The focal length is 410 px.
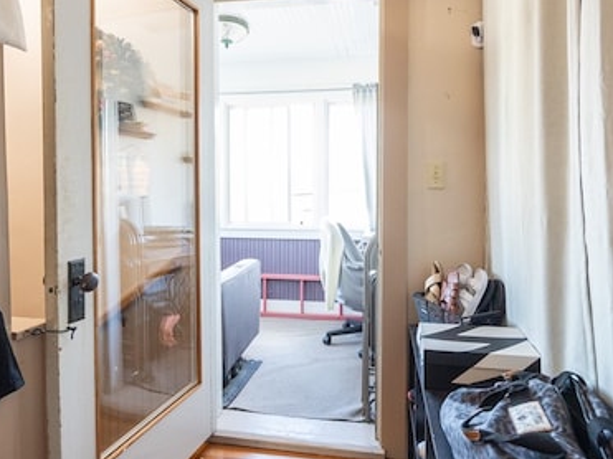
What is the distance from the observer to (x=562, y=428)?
740 mm

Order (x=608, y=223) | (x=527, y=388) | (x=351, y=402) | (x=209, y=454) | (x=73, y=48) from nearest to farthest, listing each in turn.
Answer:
1. (x=608, y=223)
2. (x=527, y=388)
3. (x=73, y=48)
4. (x=209, y=454)
5. (x=351, y=402)

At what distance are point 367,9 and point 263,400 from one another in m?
2.63

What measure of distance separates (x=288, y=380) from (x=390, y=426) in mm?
941

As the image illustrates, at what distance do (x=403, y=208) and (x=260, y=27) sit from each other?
2209 mm

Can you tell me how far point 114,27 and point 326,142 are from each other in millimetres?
2814

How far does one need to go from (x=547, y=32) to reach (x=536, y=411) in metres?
0.89

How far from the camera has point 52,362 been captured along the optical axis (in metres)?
1.16

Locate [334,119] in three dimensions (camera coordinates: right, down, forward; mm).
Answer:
(300, -1124, 4035)

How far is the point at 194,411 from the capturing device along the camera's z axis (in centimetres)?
181

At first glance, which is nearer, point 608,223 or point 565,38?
point 608,223

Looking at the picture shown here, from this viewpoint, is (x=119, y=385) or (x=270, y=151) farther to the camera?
(x=270, y=151)

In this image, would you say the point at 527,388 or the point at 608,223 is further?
the point at 527,388

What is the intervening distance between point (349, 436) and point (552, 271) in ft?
4.29

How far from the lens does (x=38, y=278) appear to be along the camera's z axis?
190 cm

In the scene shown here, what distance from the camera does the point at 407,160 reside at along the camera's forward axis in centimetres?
170

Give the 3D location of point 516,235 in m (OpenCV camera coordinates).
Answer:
(0.67, 0.01, 1.26)

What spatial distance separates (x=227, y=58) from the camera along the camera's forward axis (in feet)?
12.8

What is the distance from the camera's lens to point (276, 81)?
13.2 feet

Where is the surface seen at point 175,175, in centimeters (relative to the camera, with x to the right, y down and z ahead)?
(-54, -24, 175)

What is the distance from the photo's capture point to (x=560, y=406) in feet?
2.58

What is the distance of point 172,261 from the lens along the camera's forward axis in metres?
1.76

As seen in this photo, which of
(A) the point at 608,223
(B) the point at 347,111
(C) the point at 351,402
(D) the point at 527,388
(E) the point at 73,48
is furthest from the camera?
(B) the point at 347,111
